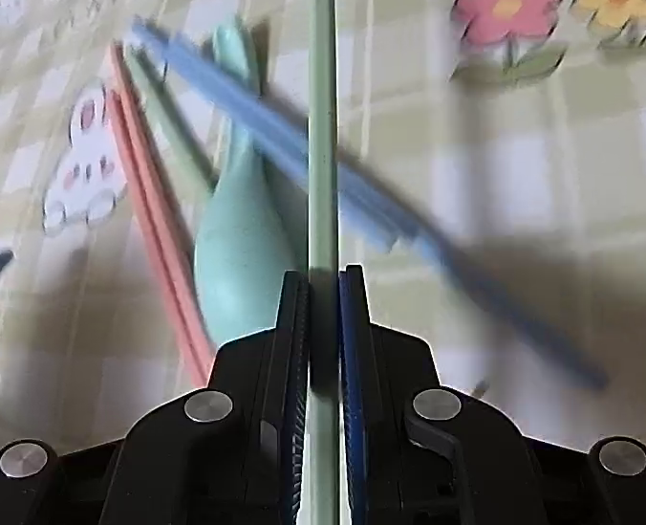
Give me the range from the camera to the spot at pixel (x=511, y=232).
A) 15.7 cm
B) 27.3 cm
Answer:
A) 15.7 cm
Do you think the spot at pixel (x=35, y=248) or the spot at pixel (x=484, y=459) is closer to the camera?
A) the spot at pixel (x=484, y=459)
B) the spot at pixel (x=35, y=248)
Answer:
A) the spot at pixel (x=484, y=459)
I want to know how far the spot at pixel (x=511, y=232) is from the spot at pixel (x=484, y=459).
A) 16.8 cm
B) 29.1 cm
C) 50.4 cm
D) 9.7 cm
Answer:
D) 9.7 cm
